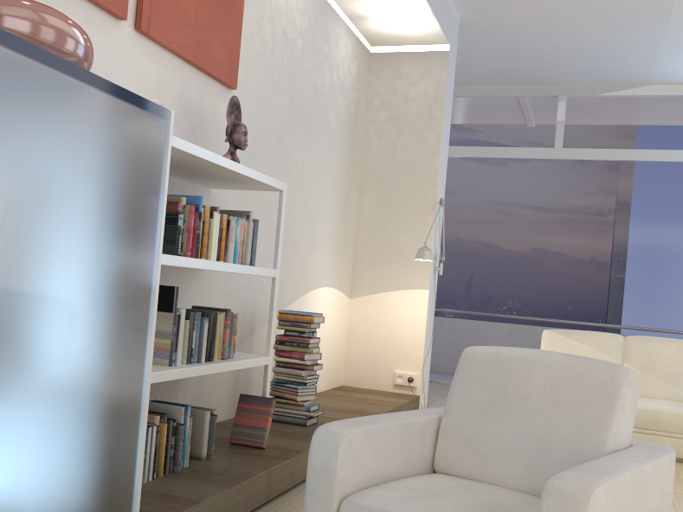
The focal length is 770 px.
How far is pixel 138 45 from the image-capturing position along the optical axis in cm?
351

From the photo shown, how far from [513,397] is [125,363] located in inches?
52.5

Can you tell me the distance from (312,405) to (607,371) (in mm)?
2476

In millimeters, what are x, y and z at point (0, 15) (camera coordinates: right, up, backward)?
(-896, 633, -2005)

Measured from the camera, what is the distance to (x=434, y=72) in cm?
683

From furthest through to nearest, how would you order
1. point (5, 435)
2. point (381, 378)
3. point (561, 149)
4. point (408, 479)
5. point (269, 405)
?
1. point (561, 149)
2. point (381, 378)
3. point (269, 405)
4. point (408, 479)
5. point (5, 435)

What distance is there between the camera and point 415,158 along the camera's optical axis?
6822 mm

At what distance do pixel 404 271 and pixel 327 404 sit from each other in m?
1.62

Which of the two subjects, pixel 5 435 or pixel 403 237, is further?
pixel 403 237

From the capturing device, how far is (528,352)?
278 cm

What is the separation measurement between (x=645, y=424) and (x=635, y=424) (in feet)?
0.21

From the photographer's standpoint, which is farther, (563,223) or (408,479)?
(563,223)

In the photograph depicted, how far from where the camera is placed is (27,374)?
1948mm

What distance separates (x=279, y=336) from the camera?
4763 millimetres

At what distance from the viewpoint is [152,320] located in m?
2.51

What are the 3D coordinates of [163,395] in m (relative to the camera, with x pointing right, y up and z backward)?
(-0.92, -0.72, -3.91)

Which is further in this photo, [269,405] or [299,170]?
[299,170]

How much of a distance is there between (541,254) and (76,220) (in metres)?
13.5

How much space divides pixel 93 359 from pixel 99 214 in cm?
43

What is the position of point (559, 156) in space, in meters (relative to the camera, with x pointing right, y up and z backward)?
(2.50, 1.13, -8.96)

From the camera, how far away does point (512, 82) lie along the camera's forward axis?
903 cm

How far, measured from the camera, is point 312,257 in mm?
5922

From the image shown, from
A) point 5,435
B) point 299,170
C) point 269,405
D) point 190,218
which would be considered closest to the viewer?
point 5,435
